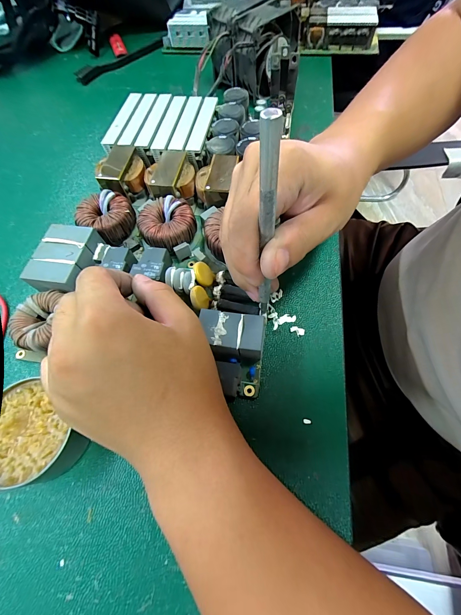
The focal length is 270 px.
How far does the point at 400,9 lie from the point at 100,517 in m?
1.29

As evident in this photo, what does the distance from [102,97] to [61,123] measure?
78 mm

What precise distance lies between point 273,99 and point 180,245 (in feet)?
0.79

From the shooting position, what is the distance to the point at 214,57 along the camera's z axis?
1.119ft

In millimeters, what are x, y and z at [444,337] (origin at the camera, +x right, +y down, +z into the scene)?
(202, 28, 250)

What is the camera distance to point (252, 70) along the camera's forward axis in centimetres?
32.0

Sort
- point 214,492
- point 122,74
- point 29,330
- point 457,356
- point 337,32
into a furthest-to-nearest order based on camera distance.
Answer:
point 122,74 → point 337,32 → point 457,356 → point 29,330 → point 214,492

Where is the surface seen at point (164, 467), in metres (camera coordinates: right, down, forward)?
(-0.031, 0.075, 0.131)

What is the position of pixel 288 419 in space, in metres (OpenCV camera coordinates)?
(0.041, 0.079, 0.192)

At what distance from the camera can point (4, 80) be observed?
1.429ft

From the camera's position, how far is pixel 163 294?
0.593 ft

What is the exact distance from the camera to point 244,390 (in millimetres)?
197

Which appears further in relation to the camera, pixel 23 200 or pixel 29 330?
pixel 23 200

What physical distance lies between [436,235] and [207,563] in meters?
0.36

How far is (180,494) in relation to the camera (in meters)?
0.12

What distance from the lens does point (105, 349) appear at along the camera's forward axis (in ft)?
0.43

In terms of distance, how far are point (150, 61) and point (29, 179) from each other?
294 mm

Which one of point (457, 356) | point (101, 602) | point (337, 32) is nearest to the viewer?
point (101, 602)

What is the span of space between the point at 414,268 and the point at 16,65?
691mm

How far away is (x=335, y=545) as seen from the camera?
0.13 meters

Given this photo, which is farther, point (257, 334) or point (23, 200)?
point (23, 200)

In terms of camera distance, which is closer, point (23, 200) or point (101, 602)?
point (101, 602)

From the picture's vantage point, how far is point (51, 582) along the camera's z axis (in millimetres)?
166
